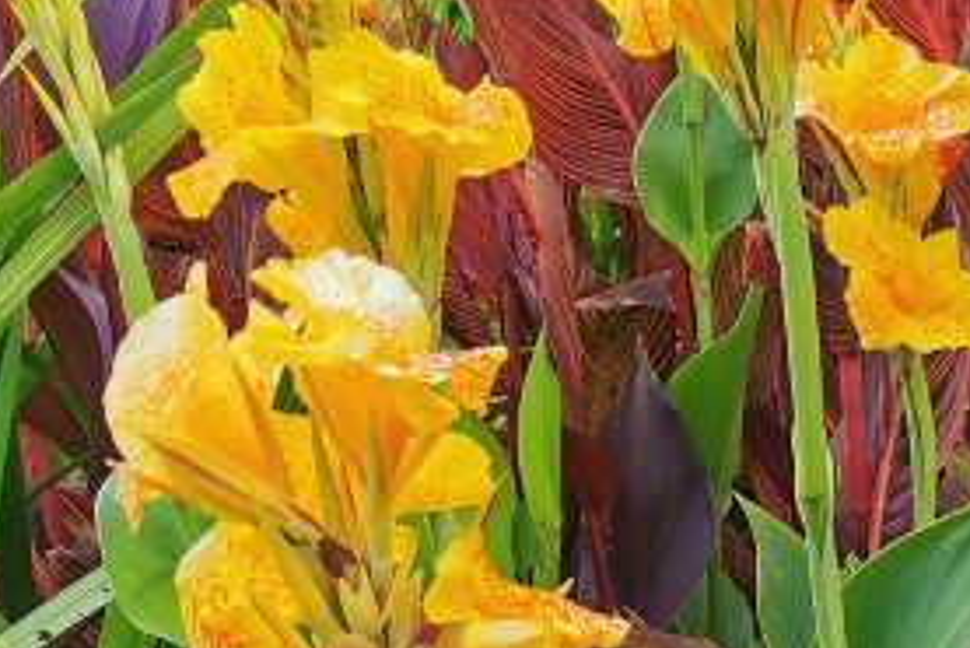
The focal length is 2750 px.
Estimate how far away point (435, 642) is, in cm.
109.1
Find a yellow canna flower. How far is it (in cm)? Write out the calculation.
Position in the image: (344, 138)
Edge pixels: (180, 96), (523, 159)
Apparent size = sqrt((523 - 180)^2 + (159 - 96)^2) = 349 px
Physical size ≈ 14.2 cm
Distance = focal length * physical size / apparent size = 2750 * 14.2 / 349 = 111.9 cm
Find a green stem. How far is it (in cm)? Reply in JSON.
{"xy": [810, 432], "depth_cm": 114.4}
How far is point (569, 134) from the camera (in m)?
1.29
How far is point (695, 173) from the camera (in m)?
1.24
